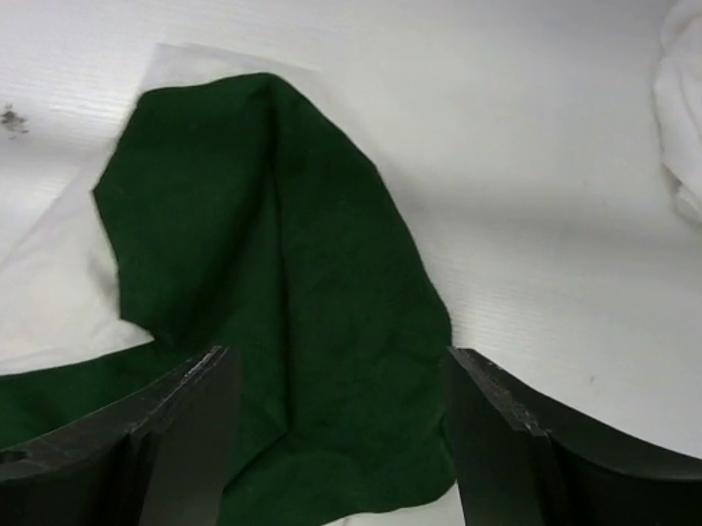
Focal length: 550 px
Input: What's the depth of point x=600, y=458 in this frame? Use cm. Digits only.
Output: 7.0
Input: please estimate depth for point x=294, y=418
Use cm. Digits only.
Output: 28.4
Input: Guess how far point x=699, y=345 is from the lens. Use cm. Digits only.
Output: 31.9
